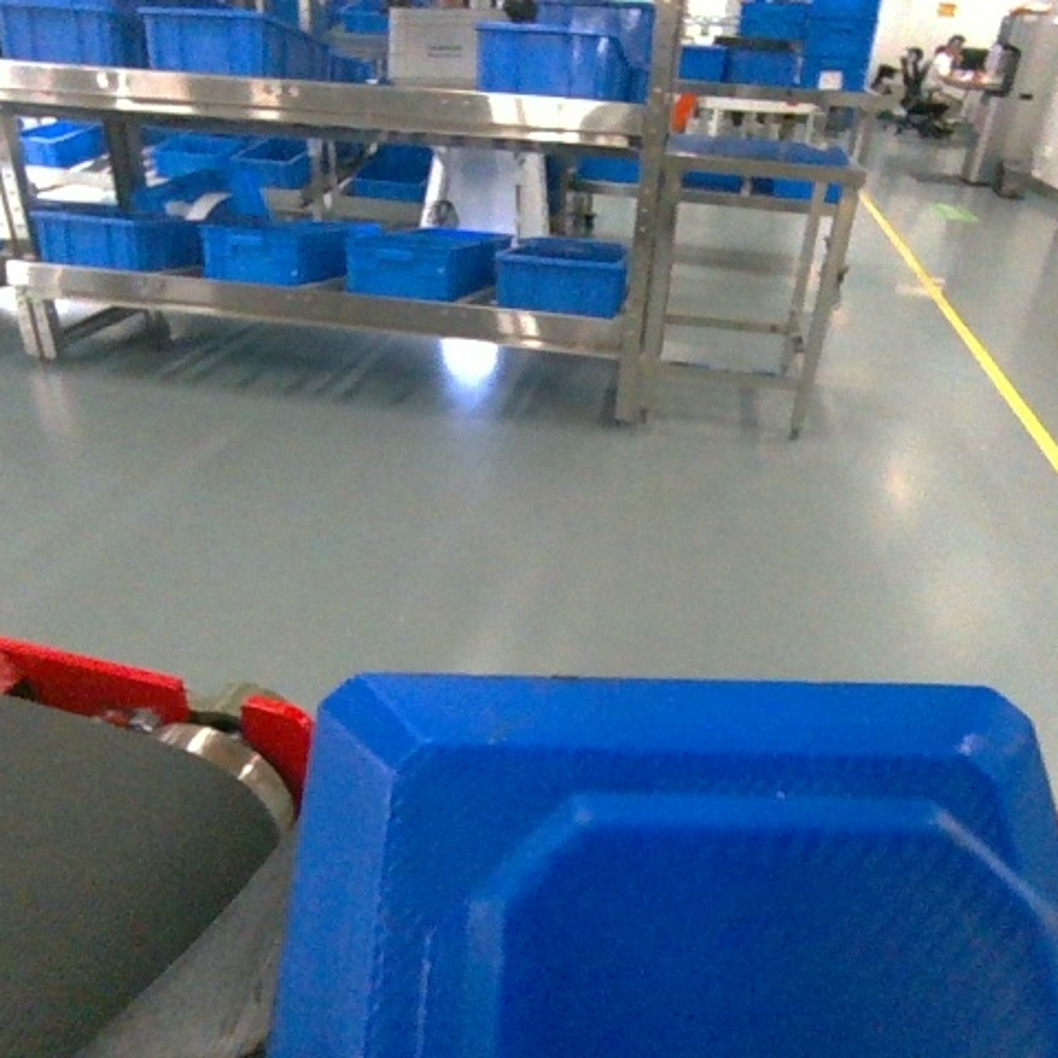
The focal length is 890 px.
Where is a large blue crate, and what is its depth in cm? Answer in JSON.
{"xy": [530, 60], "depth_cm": 222.7}
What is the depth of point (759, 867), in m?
0.061
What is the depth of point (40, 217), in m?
2.671
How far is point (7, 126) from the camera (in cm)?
263.7
